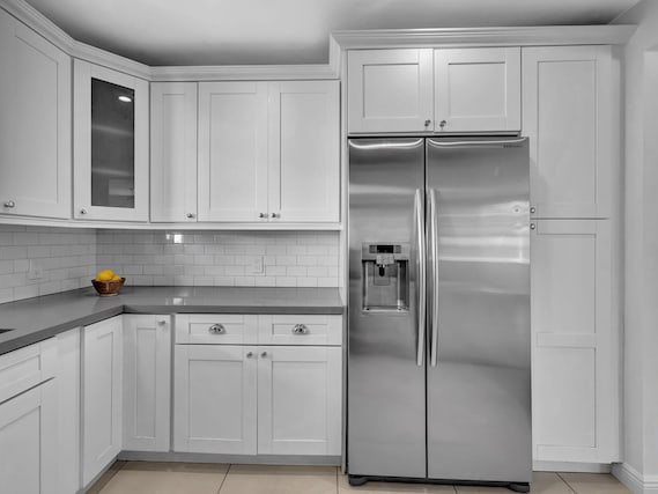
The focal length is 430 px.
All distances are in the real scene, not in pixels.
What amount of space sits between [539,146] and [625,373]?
1.30 metres

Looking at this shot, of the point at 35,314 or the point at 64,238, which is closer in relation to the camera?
the point at 35,314

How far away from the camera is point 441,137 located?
223 cm

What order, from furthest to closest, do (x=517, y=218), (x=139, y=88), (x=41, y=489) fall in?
1. (x=139, y=88)
2. (x=517, y=218)
3. (x=41, y=489)

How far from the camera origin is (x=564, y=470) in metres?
2.43

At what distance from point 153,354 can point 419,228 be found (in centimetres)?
159

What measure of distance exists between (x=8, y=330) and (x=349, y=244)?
59.6 inches

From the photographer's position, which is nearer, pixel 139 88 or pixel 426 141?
pixel 426 141

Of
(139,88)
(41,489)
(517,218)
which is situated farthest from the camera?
(139,88)

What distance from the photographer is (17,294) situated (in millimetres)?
2392

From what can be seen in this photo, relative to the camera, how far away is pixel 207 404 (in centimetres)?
236

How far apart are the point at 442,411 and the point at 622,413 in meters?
1.01

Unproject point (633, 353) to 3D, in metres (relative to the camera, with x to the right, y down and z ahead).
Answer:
(1.59, 0.56, 2.29)

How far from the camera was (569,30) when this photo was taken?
229 cm

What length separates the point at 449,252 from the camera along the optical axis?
7.19ft

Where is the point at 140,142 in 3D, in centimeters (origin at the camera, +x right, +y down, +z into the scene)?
(-117, -64, 266)

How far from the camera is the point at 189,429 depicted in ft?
7.76

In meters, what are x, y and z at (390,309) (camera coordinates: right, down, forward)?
(0.31, 0.32, 2.23)

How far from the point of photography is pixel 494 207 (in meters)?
2.17

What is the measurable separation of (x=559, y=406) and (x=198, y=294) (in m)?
2.18

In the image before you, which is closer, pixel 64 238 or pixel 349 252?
pixel 349 252

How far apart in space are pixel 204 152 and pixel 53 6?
1.04 meters

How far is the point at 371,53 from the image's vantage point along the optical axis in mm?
2322
